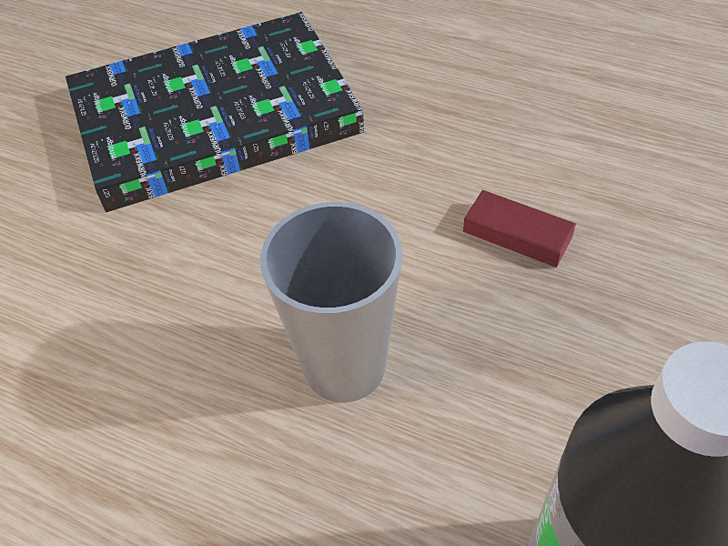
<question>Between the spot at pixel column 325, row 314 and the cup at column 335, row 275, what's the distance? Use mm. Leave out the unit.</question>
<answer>76</answer>
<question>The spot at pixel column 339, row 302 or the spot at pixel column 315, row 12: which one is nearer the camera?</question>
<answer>spot at pixel column 339, row 302</answer>
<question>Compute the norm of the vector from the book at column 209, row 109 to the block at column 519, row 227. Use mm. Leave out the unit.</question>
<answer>236</answer>
